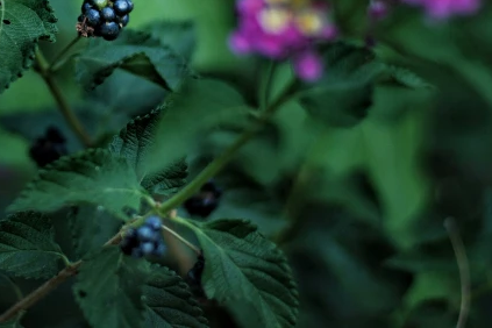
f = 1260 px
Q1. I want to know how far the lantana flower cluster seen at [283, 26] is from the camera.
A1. 13.7 inches

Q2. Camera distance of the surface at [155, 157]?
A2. 7.7 inches

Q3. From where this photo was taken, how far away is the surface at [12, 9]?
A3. 7.8 inches

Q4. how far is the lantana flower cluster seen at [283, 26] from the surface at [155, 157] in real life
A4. 6.2 inches

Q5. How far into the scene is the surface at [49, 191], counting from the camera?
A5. 7.2 inches

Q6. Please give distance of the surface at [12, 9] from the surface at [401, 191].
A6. 10.7 inches

